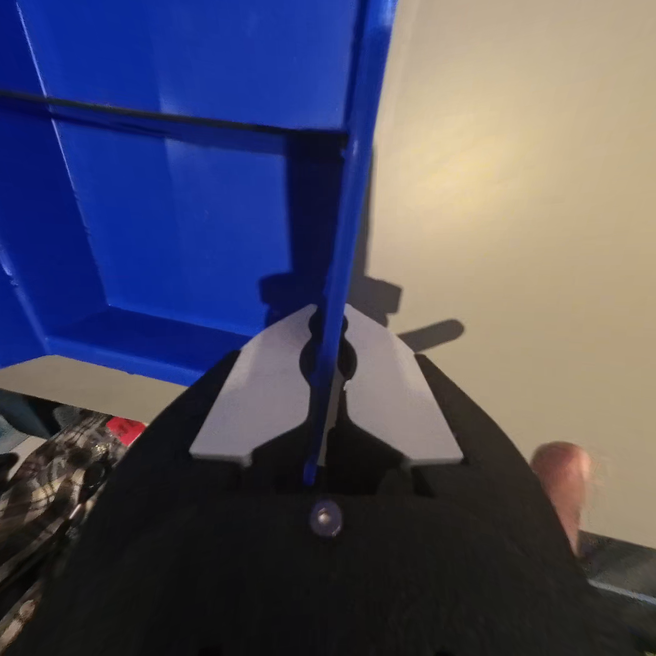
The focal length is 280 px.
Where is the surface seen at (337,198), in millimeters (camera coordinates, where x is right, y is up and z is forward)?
(5, 73, 155)

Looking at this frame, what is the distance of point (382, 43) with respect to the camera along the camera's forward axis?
2.38 inches

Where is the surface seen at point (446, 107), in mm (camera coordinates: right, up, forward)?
(56, 106, 132)

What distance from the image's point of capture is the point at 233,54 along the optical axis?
0.443 ft

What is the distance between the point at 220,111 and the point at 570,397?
283 mm

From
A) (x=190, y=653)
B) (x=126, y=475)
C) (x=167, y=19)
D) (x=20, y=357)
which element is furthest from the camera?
(x=20, y=357)

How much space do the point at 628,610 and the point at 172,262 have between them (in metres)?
2.83

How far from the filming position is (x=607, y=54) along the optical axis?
11.4cm

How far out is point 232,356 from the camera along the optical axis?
9.2 cm

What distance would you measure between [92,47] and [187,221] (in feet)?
0.30

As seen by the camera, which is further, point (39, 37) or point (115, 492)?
point (39, 37)

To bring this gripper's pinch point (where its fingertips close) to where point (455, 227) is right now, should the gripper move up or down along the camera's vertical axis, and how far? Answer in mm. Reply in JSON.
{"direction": "up", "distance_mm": 48}

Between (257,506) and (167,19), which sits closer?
(257,506)

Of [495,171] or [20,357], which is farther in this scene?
[20,357]

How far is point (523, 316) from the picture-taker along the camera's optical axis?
0.17 metres

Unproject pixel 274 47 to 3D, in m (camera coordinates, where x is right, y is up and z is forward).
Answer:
(-0.026, 0.133, 0.131)

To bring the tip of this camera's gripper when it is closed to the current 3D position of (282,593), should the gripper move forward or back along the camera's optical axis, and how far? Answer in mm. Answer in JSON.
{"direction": "back", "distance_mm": 103}

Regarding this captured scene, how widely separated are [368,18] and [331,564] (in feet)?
0.35

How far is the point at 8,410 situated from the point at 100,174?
528 mm

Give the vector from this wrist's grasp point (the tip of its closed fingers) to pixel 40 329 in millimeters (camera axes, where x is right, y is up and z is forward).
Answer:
(-192, -10, 40)

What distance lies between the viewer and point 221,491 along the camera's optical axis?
57 mm

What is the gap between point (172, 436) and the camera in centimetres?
6.7

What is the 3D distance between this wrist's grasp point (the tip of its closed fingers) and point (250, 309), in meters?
0.08

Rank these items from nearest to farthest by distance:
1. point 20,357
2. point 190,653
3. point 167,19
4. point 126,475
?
point 190,653 → point 126,475 → point 167,19 → point 20,357

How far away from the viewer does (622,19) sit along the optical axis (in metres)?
0.11

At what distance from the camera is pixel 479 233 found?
15.5 cm

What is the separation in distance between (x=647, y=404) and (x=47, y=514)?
0.60m
